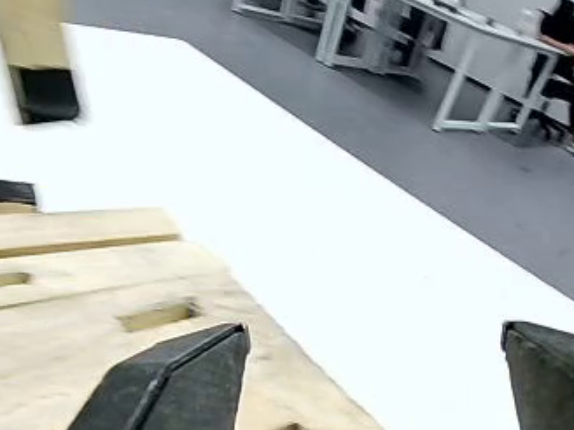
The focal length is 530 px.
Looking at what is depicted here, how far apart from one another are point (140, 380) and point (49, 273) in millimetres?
217

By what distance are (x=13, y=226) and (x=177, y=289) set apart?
9.0 centimetres

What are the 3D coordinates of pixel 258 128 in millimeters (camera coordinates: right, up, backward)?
(-27, 87, -589)

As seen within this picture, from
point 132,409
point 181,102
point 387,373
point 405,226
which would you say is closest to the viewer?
point 132,409

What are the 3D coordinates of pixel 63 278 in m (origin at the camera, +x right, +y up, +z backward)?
(-0.102, -0.031, -0.269)

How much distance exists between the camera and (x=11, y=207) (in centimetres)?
34.0

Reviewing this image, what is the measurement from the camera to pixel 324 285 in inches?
13.93

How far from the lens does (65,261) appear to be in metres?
0.282

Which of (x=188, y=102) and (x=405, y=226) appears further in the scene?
(x=188, y=102)

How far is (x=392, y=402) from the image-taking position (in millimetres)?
268

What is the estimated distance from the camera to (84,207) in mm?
376

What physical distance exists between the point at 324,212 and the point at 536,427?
0.383 m

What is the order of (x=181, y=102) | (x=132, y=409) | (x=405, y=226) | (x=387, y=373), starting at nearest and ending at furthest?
(x=132, y=409) → (x=387, y=373) → (x=405, y=226) → (x=181, y=102)

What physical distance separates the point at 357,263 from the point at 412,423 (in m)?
0.154

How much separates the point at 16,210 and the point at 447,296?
27.7 centimetres

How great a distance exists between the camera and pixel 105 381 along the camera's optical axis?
74 mm

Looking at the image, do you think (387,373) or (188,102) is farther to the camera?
(188,102)

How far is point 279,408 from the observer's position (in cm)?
21.4

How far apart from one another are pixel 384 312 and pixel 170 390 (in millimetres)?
285

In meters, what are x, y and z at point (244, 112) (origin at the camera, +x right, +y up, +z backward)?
(-0.043, 0.108, -0.621)

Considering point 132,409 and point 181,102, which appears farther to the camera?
point 181,102

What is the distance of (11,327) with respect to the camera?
0.229m

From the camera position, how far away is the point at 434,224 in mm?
486
